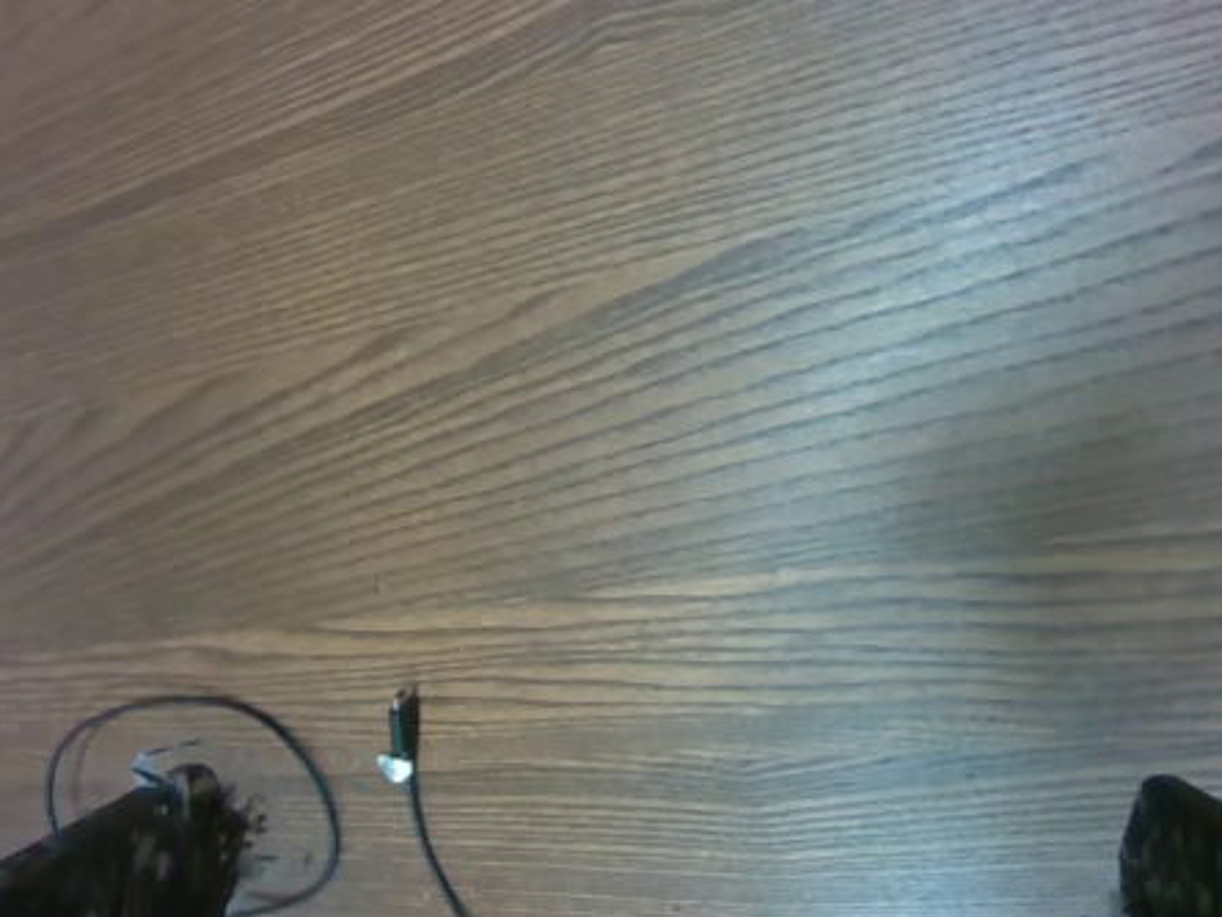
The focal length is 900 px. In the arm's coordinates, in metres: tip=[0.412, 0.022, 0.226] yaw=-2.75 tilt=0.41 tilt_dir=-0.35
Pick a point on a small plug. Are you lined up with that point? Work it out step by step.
Small plug: pixel (405, 706)
Where the gripper would land: (901, 494)
Gap right in the image ≈ -0.213 m
Gap up in the image ≈ -0.106 m
Image right, in the arm's axes = (cos(yaw), sin(yaw)) = (cos(-2.75), sin(-2.75)) = (-0.924, -0.382)
Image up, in the arm's axes = (-sin(yaw), cos(yaw)) = (0.382, -0.924)
Move = gap right × image right + gap up × image up = -0.213 × (-0.924, -0.382) + (-0.106) × (0.382, -0.924) = (0.156, 0.179) m
Target = tip + move = (0.412, 0.022) + (0.156, 0.179) = (0.568, 0.201) m
Distance to move = √(0.156² + 0.179²) = 0.237 m
Lined up (within 0.02 m)? 0.237 ≥ 0.02, so no
